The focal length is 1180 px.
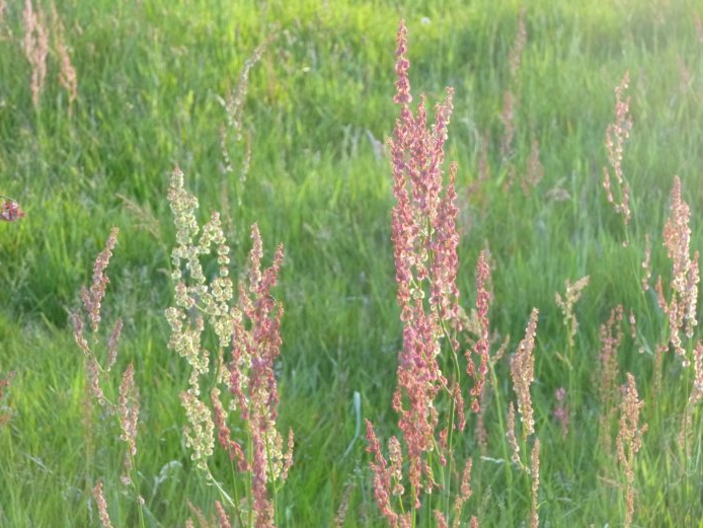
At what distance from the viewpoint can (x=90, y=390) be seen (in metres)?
2.88

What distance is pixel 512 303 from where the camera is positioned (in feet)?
11.7

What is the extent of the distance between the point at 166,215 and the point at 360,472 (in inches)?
66.7

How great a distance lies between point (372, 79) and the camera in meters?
5.42

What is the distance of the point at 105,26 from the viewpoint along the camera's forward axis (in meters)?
5.38

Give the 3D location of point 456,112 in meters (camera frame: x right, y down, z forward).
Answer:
(0.45, -0.65, 5.09)

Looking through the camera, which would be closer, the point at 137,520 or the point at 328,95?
the point at 137,520

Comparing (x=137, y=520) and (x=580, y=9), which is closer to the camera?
(x=137, y=520)

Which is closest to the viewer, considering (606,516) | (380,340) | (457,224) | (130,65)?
(606,516)

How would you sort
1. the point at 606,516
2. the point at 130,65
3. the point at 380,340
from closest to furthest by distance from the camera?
the point at 606,516
the point at 380,340
the point at 130,65

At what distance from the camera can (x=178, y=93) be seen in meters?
5.08

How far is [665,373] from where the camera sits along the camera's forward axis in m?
3.21

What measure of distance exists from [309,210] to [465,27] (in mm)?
2120

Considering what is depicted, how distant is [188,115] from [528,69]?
5.25 ft

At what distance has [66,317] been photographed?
381 centimetres

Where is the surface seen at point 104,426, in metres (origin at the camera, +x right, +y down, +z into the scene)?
(-0.61, 0.40, 2.91)

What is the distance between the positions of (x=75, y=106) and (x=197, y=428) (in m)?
3.37

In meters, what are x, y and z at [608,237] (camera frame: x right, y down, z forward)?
(0.85, -0.09, 3.90)

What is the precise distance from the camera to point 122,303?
12.1ft

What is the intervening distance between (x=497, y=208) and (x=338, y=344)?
3.31 feet

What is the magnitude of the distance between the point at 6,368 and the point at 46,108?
1817 mm

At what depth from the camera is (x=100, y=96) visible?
4972mm
